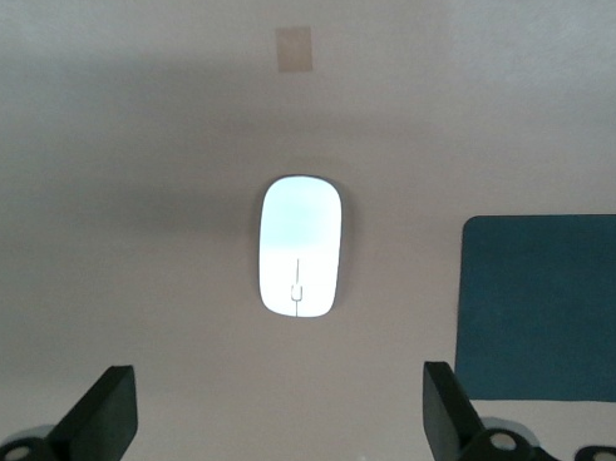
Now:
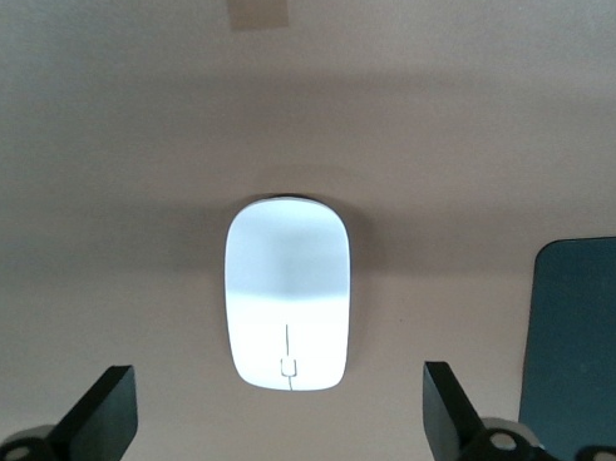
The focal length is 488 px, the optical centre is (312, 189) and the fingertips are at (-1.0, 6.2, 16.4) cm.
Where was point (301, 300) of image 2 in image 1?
[309, 243]
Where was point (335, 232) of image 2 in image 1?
[333, 199]
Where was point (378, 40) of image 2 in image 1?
[365, 88]
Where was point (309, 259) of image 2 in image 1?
[315, 215]
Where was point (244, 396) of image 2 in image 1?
[263, 322]
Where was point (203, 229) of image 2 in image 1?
[246, 197]
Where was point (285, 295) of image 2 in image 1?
[298, 238]
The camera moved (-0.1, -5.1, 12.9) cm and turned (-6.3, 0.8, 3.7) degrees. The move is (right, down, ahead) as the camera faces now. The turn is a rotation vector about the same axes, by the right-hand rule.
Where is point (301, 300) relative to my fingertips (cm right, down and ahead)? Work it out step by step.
Same point in image 1: (309, 243)
Lens distortion: small
Corrected for the turn = (309, 243) rotated by (6.3, -0.8, -3.7) degrees = (304, 189)
Parallax in y = 189 - 300 = -111 px
Pixels from centre = 189 - 189 = 0 px
Depth = (focal length * move down - pixels from centre * move ahead) / parallax = (488 * (-5.1) - 0 * 12.9) / (-111) = (-2488.8 - 0) / (-111) = -2488.8 / (-111) = 22.4 cm
Right of the camera = (x - centre x) * depth / focal length = (301 - 312) * 22.4 / 488 = -0.5 cm
Down from the camera = (y - centre y) * depth / focal length = (300 - 189) * 22.4 / 488 = 5.1 cm
From the fingertips = (right, down, depth) - fingertips = (-0.5, 5.1, 22.4) - (-1.0, 6.2, 16.4) = (0.5, -1.1, 6.0) cm
Between the fingers? no
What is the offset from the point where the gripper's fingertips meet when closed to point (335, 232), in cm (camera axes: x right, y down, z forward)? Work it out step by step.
Same point in image 1: (333, 199)
Lens distortion: small
Corrected for the turn = (333, 199) rotated by (6.3, -0.8, -3.7) degrees = (325, 144)
Parallax in y = 144 - 232 = -88 px
Pixels from centre = 144 - 189 = -45 px
Depth = (focal length * move down - pixels from centre * move ahead) / parallax = (488 * (-5.1) - (-45) * 12.9) / (-88) = (-2488.8 - (-580.5)) / (-88) = -1908.3 / (-88) = 21.7 cm
Right of the camera = (x - centre x) * depth / focal length = (335 - 312) * 21.7 / 488 = 1.0 cm
Down from the camera = (y - centre y) * depth / focal length = (232 - 189) * 21.7 / 488 = 1.9 cm
From the fingertips = (right, down, depth) - fingertips = (1.0, 1.9, 21.7) - (-1.0, 6.2, 16.4) = (2.0, -4.3, 5.3) cm
Between the fingers? no
